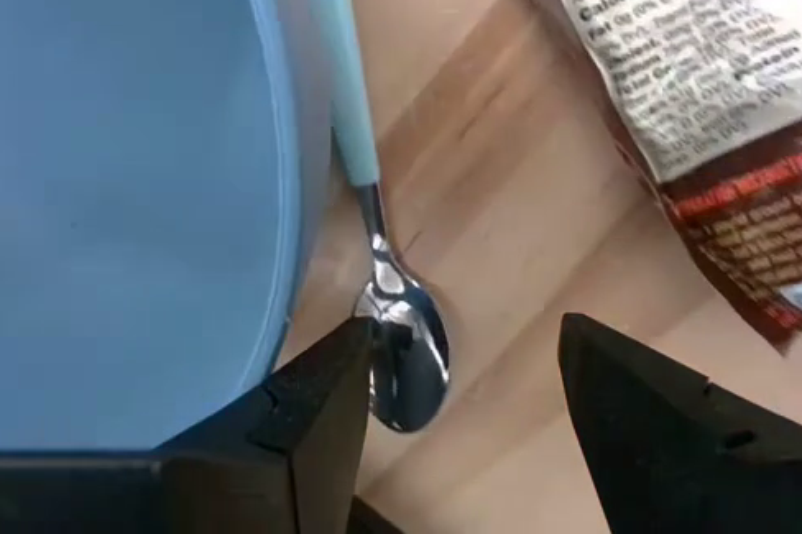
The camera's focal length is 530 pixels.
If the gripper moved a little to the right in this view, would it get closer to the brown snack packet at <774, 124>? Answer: yes
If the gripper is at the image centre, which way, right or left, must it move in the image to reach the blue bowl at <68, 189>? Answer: left
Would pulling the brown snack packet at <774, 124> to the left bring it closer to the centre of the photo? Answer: yes
